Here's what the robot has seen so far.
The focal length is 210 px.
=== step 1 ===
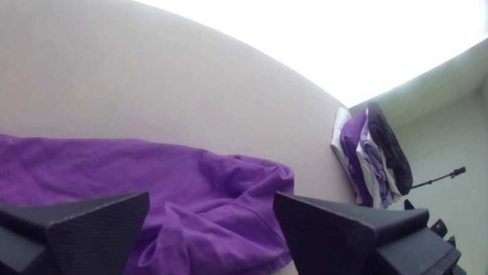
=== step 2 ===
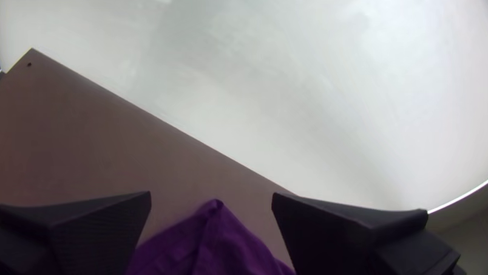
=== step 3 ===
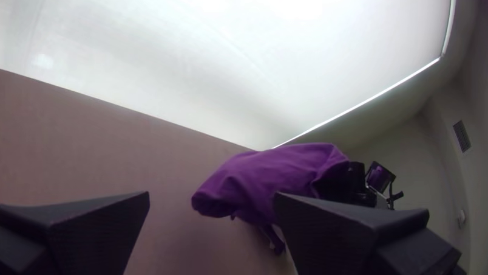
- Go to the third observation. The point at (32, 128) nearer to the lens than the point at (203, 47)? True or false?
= true
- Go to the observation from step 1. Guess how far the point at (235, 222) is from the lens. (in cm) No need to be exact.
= 19
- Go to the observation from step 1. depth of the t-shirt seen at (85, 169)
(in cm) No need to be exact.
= 16
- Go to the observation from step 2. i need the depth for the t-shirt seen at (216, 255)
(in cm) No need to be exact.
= 22
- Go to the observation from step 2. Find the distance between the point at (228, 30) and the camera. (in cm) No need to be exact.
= 28
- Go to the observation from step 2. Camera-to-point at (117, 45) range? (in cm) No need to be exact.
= 29
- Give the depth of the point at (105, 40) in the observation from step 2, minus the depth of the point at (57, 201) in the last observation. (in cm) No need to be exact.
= 6
